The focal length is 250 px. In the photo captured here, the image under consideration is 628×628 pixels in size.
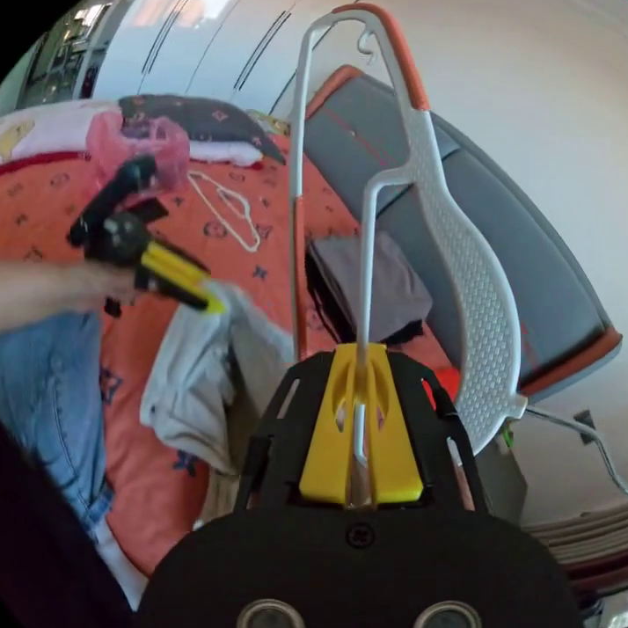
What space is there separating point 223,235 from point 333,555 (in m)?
0.737

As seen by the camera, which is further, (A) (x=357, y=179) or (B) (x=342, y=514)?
(A) (x=357, y=179)

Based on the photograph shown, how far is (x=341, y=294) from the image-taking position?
0.632m

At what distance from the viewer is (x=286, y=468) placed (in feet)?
0.200

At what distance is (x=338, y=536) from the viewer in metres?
0.039

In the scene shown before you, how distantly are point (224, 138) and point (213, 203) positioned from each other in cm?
36.1

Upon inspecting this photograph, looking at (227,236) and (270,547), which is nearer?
(270,547)

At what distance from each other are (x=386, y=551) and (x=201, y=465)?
42.4 centimetres

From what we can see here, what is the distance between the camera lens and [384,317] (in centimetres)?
64.5

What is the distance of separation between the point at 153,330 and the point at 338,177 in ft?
3.908

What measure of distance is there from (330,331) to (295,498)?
615mm

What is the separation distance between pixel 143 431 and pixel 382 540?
17.66 inches

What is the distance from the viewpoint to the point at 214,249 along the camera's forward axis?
24.58 inches

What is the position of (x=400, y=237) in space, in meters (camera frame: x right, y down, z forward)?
(0.380, -0.351, 1.043)

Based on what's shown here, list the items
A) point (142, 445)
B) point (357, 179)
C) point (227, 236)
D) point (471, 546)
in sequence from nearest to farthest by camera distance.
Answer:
point (471, 546) → point (142, 445) → point (227, 236) → point (357, 179)

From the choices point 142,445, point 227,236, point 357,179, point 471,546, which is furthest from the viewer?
point 357,179

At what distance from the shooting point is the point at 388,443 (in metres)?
0.064

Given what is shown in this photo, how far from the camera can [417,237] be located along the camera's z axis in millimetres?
994

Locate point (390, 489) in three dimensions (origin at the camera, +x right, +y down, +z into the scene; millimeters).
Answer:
(19, 46, 51)

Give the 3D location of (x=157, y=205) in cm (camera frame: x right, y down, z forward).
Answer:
(-45.4, -31.5, 61.1)

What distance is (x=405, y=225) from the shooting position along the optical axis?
1.025m

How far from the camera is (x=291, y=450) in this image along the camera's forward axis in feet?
0.215
